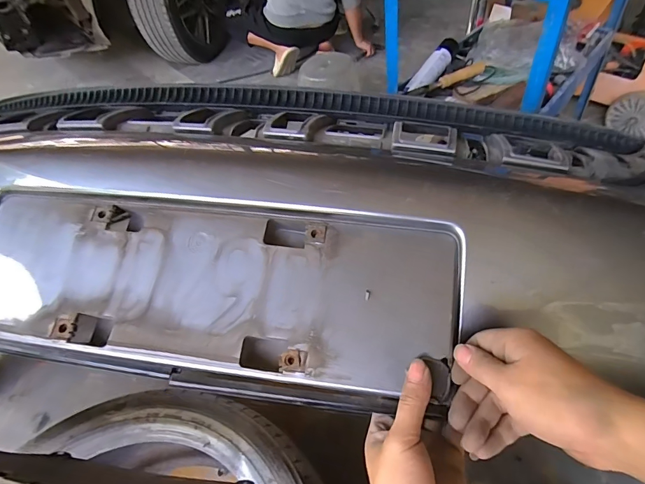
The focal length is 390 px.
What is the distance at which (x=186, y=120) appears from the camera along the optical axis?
1.568 feet

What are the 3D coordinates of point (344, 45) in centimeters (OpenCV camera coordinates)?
(11.9, -104.4, 205.9)

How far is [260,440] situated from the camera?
25.46 inches

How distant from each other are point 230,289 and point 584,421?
29.1cm

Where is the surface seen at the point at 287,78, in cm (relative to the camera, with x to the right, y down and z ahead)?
(-17.5, -84.3, 203.1)

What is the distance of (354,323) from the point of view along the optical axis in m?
0.337

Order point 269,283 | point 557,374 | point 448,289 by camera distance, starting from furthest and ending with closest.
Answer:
point 269,283 → point 448,289 → point 557,374

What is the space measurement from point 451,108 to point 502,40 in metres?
0.707

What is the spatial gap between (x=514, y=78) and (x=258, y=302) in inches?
34.99

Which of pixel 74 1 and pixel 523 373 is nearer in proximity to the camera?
pixel 523 373

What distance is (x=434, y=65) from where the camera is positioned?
956 millimetres

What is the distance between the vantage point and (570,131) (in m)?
0.461

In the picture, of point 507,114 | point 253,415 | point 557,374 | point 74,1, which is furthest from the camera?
point 74,1

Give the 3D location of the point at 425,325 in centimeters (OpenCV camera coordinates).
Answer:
(8.8, 7.2, 32.3)

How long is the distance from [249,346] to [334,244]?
0.409 feet

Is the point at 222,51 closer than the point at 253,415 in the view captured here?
No

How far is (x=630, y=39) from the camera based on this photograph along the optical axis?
154.9 cm

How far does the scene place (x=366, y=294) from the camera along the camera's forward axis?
34.1cm

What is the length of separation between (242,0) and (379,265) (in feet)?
7.765

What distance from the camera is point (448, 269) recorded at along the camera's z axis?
0.337 metres

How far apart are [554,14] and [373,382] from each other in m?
0.654

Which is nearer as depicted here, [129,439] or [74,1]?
[129,439]

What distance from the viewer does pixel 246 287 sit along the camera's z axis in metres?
0.368
